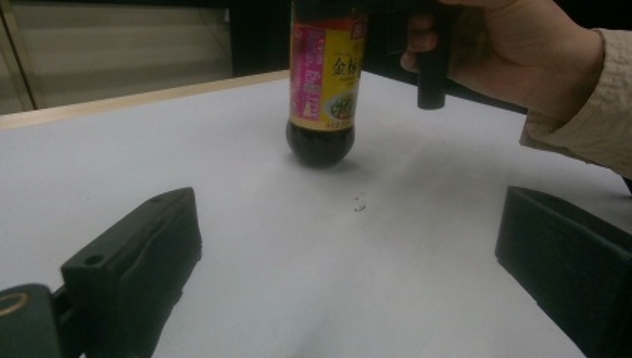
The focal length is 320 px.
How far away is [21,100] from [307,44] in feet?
4.67

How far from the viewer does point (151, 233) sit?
69 mm

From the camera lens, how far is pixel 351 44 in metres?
0.25

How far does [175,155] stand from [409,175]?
0.23 meters

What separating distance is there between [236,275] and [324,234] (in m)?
0.07

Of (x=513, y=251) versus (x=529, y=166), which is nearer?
(x=513, y=251)

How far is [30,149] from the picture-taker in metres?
0.29

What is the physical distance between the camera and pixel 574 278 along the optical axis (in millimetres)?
71

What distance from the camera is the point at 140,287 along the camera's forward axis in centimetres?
6.4

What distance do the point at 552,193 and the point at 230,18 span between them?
1.62 m

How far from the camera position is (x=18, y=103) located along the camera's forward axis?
1.17 m

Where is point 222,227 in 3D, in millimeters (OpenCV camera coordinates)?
(-66, 34, 229)

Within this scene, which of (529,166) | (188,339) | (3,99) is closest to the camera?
(188,339)

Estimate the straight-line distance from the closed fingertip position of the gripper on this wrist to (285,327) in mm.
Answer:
93

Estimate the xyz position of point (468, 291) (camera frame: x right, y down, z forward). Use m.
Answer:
(0.096, 0.071, 0.202)

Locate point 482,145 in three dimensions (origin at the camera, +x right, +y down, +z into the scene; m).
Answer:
(0.210, -0.043, 0.409)

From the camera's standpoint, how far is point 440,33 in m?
0.26

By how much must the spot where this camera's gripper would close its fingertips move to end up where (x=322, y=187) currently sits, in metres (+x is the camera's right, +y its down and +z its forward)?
(-0.004, 0.000, 0.174)

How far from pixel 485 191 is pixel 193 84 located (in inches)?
68.24

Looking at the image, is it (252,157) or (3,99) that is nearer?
(252,157)

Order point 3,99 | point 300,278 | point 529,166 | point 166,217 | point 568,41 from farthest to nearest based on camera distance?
point 3,99 > point 529,166 > point 568,41 > point 300,278 > point 166,217

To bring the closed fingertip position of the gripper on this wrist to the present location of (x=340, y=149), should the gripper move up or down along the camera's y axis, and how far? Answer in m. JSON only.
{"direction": "up", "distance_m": 0.034}

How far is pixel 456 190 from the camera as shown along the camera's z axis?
308 millimetres

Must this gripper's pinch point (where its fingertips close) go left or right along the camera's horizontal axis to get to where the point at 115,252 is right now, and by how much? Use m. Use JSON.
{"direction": "left", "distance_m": 0.047}

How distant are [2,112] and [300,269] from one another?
1.48 metres

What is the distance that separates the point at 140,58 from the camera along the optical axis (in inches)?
57.82

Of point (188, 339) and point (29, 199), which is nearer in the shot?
point (188, 339)
